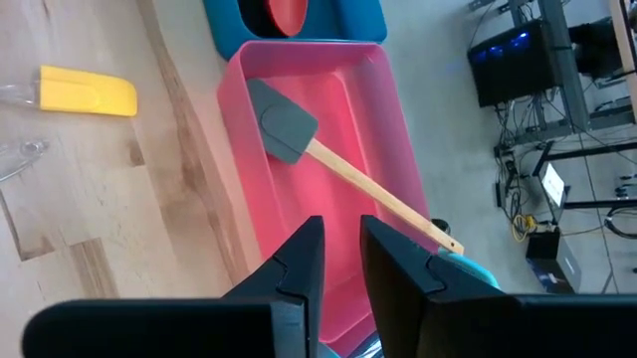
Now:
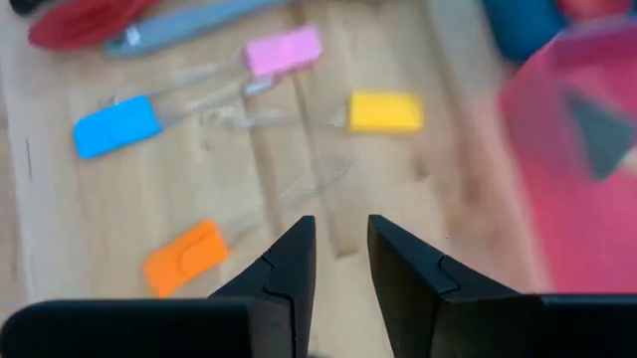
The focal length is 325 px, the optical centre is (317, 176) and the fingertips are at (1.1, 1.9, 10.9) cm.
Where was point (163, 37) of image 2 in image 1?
out of view
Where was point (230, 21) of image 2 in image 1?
out of view
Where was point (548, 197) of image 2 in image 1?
[256, 181]
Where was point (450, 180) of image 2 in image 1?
[167, 166]
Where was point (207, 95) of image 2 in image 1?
out of view
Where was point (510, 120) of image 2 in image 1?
[224, 114]
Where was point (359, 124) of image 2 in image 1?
[51, 102]
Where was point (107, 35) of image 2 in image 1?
out of view
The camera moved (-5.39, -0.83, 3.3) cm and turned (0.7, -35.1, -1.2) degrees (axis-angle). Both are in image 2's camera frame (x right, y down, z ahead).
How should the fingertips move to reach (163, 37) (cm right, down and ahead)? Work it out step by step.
Same point in image 1: out of view, so can't triangulate
Depth by eye ≈ 25.2 cm
Right of the camera = (x - centre x) · depth / focal length = (163 - 317) · 25.2 / 325 = -11.9 cm
Down from the camera = (y - centre y) · depth / focal length = (37 - 176) · 25.2 / 325 = -10.8 cm
Offset = (right, down, depth) - fingertips = (-11.9, -10.8, 25.2) - (1.1, 1.9, 10.9) = (-13.0, -12.7, 14.3) cm
Is that point where the fingertips would close? no
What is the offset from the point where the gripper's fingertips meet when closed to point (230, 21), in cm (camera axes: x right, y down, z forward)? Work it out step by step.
Same point in image 1: out of view, so can't triangulate
Depth by eye ≈ 26.4 cm
Right of the camera = (x - centre x) · depth / focal length = (230 - 317) · 26.4 / 325 = -7.1 cm
Down from the camera = (y - centre y) · depth / focal length = (21 - 176) · 26.4 / 325 = -12.6 cm
Offset = (right, down, depth) - fingertips = (-7.1, -12.6, 26.4) - (1.1, 1.9, 10.9) = (-8.2, -14.5, 15.5) cm
Is that point where the fingertips would close? no
